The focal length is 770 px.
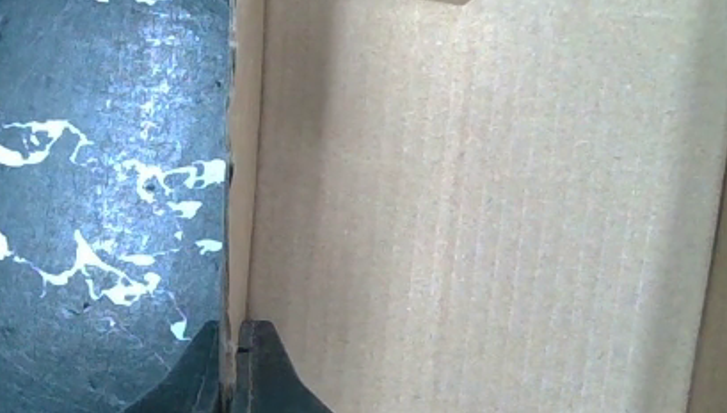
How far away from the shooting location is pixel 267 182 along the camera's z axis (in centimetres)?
14.5

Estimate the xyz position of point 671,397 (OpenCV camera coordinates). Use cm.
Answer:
(5.9, 3.7, 15.5)

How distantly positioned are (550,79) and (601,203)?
2.5 cm

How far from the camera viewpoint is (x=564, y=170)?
149 millimetres

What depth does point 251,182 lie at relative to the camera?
0.462 feet

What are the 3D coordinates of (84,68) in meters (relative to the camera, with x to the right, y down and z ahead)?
(-0.054, -0.027, 0.146)

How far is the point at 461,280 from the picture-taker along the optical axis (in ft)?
0.49

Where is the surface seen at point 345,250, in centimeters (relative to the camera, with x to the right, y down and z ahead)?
(-0.4, 0.8, 14.8)

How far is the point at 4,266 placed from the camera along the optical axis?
5.86 inches

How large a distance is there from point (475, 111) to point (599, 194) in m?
0.03

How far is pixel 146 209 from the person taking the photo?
14.9cm

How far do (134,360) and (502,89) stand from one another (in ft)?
0.29

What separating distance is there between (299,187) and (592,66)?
0.190ft

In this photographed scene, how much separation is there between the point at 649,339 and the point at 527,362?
0.077 ft

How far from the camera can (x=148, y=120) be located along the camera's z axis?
14.7 cm

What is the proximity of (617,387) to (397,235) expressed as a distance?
52mm

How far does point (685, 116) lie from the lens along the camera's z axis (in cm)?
14.9

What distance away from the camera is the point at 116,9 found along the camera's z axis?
0.475ft
